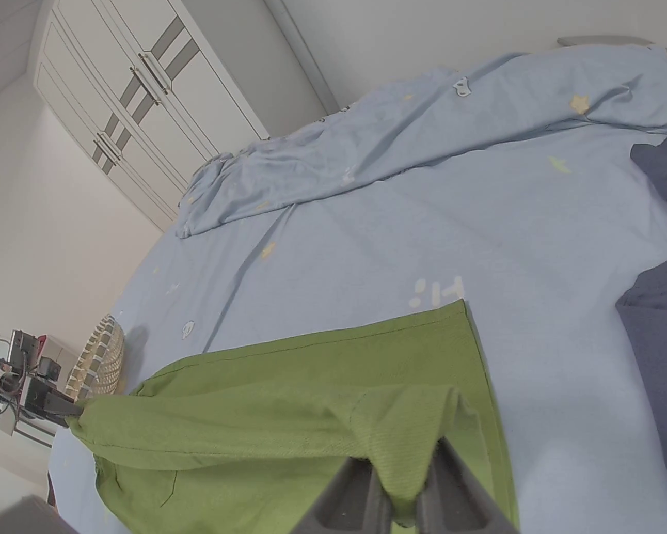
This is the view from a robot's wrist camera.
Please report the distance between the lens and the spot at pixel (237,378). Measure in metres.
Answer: 0.282 metres.
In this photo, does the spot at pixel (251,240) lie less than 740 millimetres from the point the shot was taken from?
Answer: Yes.
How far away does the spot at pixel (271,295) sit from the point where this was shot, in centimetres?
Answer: 35.5 centimetres.
